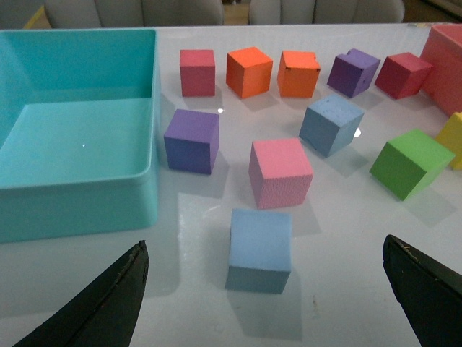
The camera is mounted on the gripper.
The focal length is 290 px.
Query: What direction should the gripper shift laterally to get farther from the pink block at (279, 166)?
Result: left
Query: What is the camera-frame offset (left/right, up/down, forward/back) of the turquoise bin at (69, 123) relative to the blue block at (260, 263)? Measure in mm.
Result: left: 280 mm; up: 160 mm; forward: 201 mm
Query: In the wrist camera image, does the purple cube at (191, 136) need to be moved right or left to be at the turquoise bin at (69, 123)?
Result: left
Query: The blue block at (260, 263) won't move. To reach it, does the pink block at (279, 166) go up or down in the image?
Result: down
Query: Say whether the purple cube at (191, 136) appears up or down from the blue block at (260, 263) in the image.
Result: up
